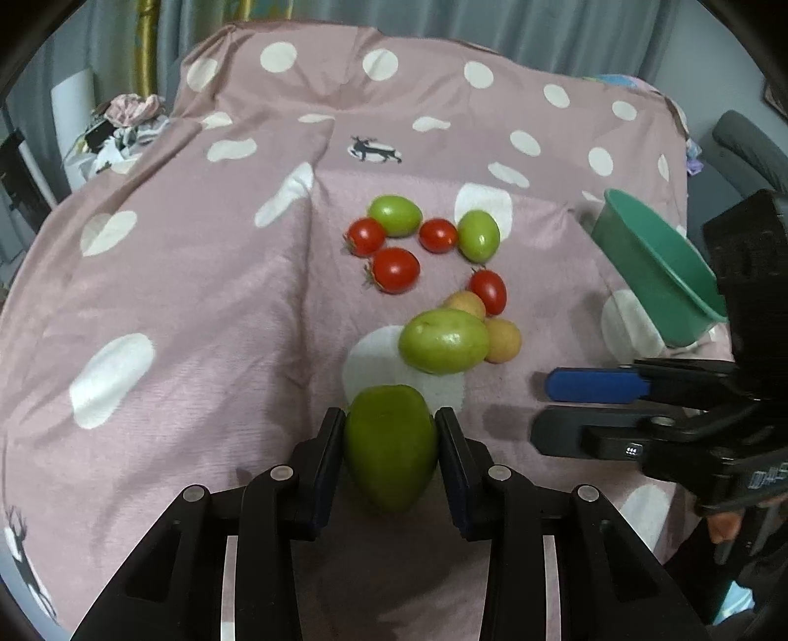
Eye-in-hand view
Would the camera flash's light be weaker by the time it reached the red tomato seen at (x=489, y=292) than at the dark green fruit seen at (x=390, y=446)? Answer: yes
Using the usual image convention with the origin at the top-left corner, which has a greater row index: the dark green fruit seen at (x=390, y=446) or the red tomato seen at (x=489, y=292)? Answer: the dark green fruit
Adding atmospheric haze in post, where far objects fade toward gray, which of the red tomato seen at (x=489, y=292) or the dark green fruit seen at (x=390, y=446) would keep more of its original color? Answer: the dark green fruit
